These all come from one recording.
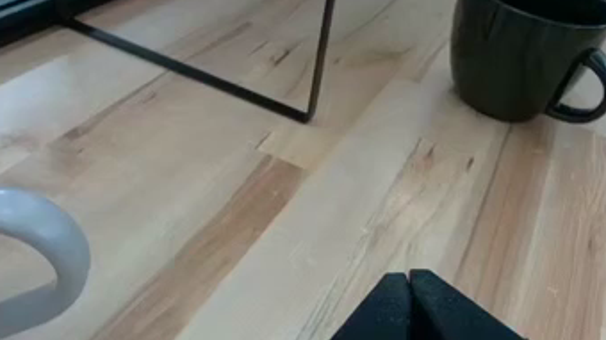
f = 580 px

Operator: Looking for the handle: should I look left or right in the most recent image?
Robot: left
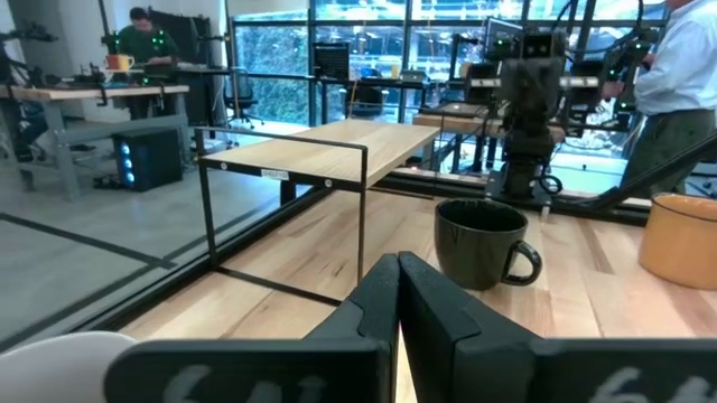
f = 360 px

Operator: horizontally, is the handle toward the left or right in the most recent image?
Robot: right
